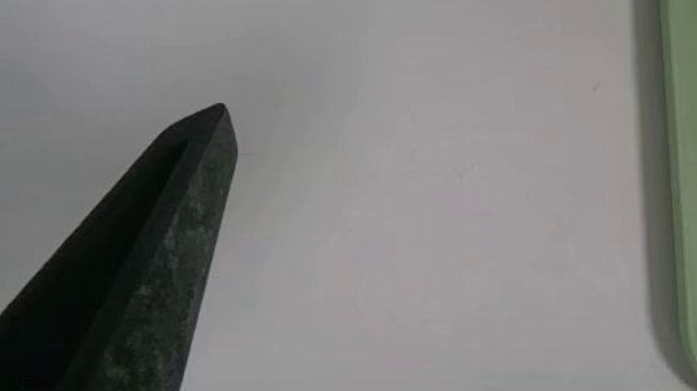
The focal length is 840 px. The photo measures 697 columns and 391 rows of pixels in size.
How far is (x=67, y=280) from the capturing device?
93 mm

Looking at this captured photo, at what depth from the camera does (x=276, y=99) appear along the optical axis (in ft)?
0.937

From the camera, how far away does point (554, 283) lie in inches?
10.99

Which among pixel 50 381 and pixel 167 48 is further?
pixel 167 48

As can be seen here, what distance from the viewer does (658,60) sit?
0.945 feet

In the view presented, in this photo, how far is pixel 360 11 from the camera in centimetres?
28.9

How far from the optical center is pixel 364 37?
0.944 ft

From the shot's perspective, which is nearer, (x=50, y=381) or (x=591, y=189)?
(x=50, y=381)

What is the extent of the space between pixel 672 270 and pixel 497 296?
6.2 cm

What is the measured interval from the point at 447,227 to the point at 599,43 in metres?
0.086

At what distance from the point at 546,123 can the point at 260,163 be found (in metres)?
0.097

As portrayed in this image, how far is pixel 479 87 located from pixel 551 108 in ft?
0.086

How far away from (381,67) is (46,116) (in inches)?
4.26

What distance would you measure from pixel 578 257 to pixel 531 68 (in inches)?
2.66

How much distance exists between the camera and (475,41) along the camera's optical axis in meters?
0.288

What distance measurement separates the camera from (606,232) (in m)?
0.281

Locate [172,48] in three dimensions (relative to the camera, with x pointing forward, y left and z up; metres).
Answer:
(0.287, 0.056, 0.049)

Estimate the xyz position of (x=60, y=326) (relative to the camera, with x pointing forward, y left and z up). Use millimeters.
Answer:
(88, 27, -13)

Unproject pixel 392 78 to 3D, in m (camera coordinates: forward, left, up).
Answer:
(0.286, -0.016, 0.040)

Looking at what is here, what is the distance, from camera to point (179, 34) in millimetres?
288

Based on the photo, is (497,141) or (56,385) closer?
(56,385)
